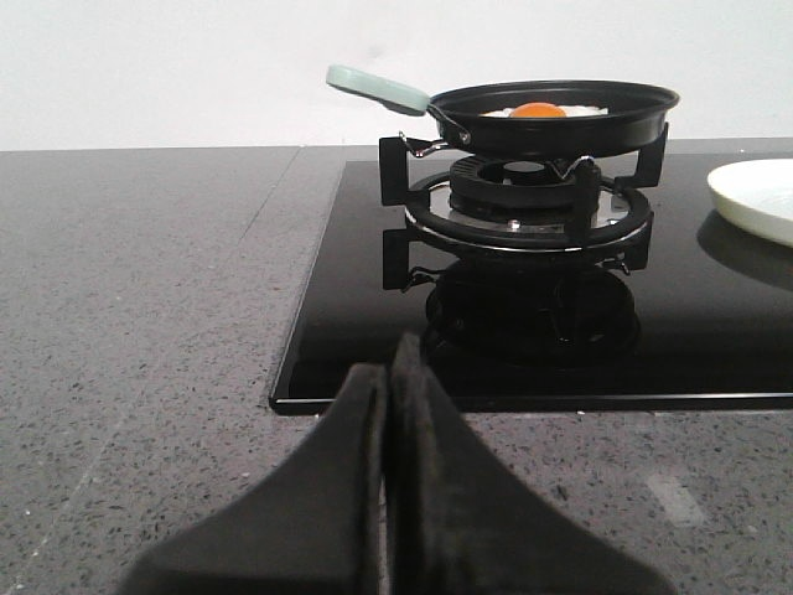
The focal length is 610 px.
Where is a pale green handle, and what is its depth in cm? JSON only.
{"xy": [400, 98], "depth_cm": 35.3}
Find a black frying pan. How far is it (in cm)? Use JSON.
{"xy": [632, 124], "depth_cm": 36.5}
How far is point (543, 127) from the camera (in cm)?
35.1
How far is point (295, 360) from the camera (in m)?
0.284
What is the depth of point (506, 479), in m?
0.079
